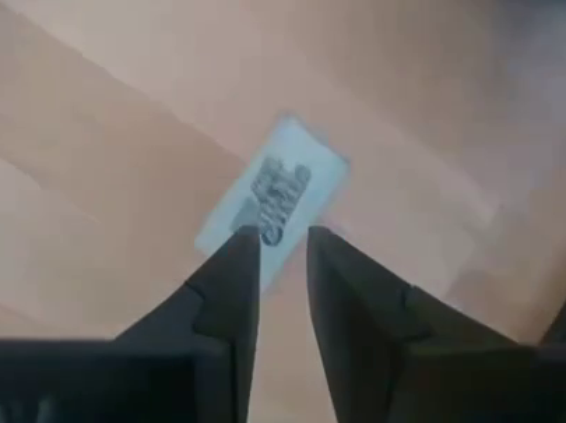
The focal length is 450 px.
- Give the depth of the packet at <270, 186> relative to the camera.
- 7.1 in
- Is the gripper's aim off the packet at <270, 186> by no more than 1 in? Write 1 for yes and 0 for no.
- 1
